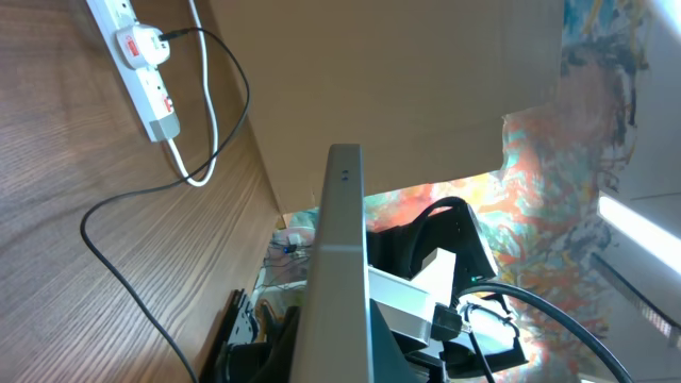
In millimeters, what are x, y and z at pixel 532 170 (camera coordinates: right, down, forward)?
(1407, -160, 2522)

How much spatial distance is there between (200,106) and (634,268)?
129.02 inches

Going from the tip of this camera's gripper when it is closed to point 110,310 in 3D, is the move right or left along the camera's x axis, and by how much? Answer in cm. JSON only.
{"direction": "left", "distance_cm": 25.1}

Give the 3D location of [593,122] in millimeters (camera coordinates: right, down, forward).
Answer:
(1740, -481, 2356)

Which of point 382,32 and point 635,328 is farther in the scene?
point 635,328

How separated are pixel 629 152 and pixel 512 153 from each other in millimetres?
821

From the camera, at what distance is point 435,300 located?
0.16 m

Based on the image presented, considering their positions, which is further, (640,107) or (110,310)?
(640,107)

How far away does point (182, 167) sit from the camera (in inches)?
21.38

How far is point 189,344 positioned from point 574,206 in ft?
9.62

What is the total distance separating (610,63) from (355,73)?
2.24 m

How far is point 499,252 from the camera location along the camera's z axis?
9.282 feet

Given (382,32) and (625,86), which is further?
(625,86)

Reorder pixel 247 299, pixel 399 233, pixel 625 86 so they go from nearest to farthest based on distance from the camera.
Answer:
pixel 399 233 < pixel 247 299 < pixel 625 86

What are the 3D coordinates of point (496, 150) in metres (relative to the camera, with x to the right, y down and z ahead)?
(0.423, -0.114, 0.938)

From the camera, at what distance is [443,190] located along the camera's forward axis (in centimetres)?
257.3

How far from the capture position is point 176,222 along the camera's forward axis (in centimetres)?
51.8

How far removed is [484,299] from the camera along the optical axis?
418 millimetres

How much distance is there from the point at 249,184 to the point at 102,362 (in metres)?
0.52

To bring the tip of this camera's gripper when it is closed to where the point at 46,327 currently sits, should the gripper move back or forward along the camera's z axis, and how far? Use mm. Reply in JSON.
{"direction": "forward", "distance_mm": 207}

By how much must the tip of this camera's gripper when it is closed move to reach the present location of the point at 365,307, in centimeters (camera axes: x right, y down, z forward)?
(0.6, -1.1, -2.8)

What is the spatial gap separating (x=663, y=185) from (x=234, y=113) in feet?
10.17

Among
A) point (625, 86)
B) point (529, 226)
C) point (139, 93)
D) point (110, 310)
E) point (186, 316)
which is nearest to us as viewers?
point (110, 310)

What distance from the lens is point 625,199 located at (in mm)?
2570

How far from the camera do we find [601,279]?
9.472 feet

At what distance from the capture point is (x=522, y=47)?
81.9cm

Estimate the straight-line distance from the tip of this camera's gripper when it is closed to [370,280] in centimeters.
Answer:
5.9
